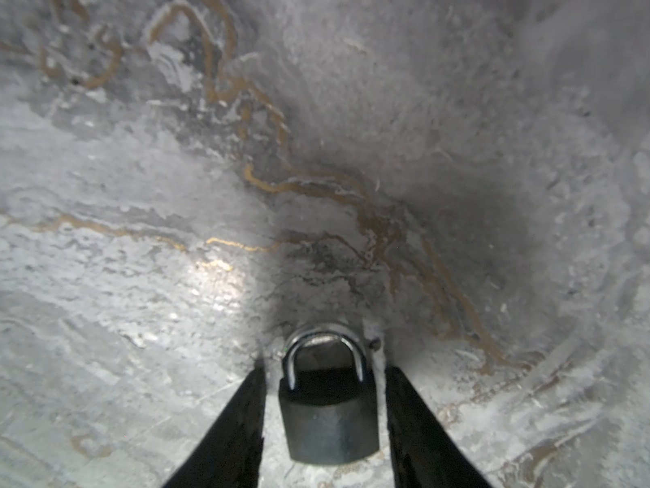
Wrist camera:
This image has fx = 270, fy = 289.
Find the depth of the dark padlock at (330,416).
4 in.
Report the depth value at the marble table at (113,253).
3 in.
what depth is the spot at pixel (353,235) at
3 in.
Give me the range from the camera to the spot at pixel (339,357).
4 in.
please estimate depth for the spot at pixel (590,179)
3 in.
